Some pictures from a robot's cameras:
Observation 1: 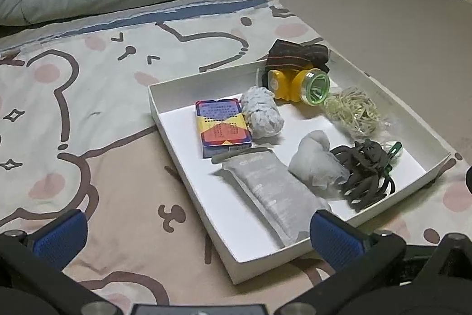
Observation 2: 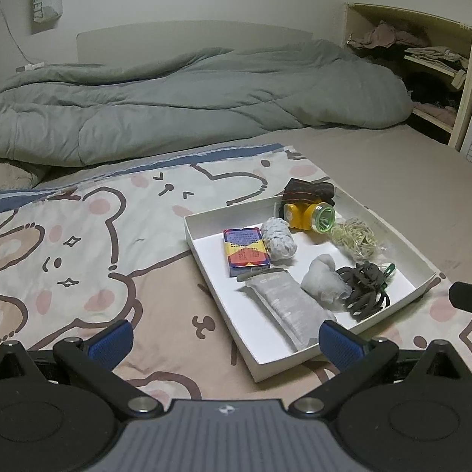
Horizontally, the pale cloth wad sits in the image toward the right.
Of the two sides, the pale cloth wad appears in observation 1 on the right.
